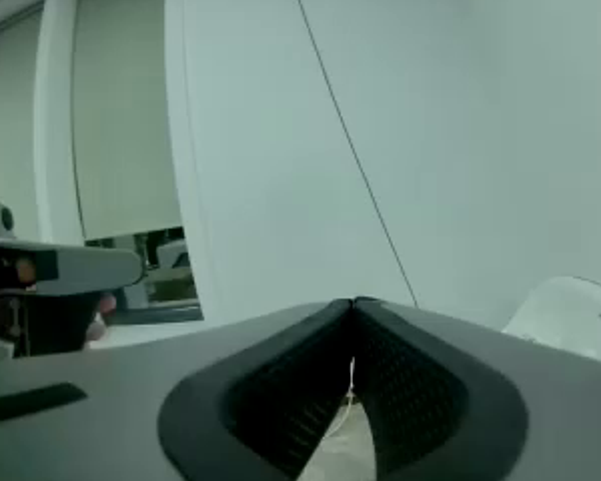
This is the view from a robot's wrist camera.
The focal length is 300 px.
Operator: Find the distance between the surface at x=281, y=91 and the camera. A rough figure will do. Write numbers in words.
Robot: one hundred twenty-eight centimetres
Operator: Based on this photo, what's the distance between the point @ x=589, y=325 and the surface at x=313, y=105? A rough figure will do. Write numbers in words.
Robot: one hundred thirty-two centimetres
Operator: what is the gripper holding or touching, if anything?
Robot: maybe a thin light string, hard to tell
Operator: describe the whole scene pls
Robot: A grey gripper with black ribbed fingers fills the bottom of the view, with its tips together and a thin light-coloured string visible in the gap between them. Behind it is a plain pale wall with a thin dark diagonal line, and a white rounded object sits at the right edge. On the left there's a window with a partly lowered blind, and in front of it a grey and black device with what looks like part of a hand by it.
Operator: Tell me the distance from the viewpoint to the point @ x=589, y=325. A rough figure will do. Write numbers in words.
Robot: sixty-four centimetres
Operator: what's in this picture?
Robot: A wrist-camera view of a gripper with black textured fingertips closed at the tips, in front of a pale wall with a thin dark line across it and a window with a blind on the left.
